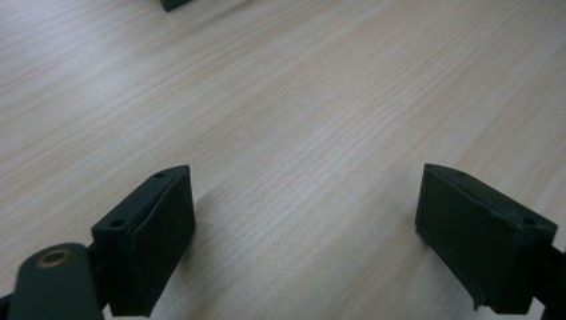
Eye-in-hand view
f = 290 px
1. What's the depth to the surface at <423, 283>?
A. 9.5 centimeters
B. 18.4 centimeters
A
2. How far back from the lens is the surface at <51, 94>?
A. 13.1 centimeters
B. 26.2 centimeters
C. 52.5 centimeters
A
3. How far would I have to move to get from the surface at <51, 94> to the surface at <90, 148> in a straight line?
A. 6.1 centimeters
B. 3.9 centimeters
B
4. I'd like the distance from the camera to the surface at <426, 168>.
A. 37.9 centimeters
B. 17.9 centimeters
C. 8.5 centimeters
C
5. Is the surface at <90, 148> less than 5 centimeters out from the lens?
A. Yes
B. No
B
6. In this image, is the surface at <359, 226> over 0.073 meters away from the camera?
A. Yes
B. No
A
